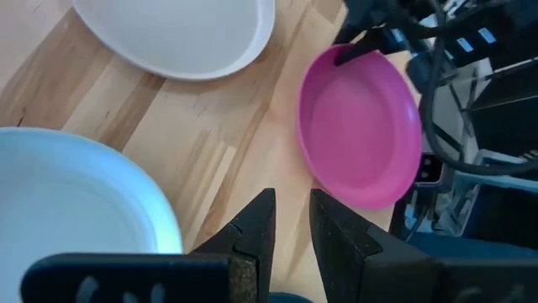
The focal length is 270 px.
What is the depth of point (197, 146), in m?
0.252
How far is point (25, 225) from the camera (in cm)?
18.9
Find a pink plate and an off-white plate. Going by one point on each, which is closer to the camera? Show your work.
Pink plate: at (359, 130), depth: about 34.8 cm
Off-white plate: at (189, 39), depth: about 25.9 cm
Comparison: 25.9 < 34.8
Closer: off-white plate
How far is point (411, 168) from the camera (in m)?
0.349
